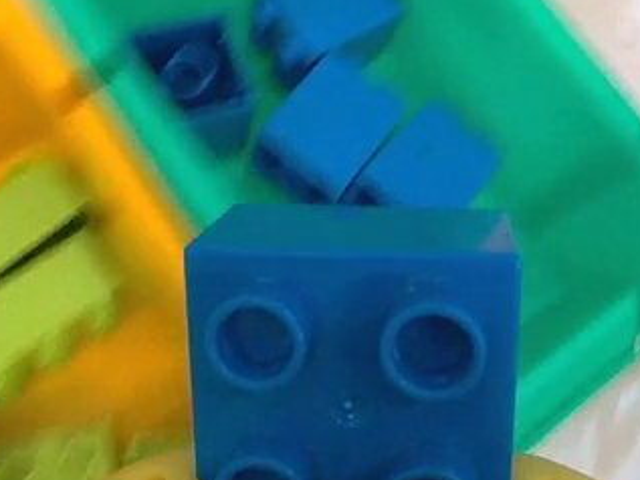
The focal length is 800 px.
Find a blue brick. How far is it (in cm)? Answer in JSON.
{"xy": [354, 329], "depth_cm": 7.6}
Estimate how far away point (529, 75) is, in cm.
23.3
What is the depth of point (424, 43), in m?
0.27
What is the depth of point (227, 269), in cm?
7.6
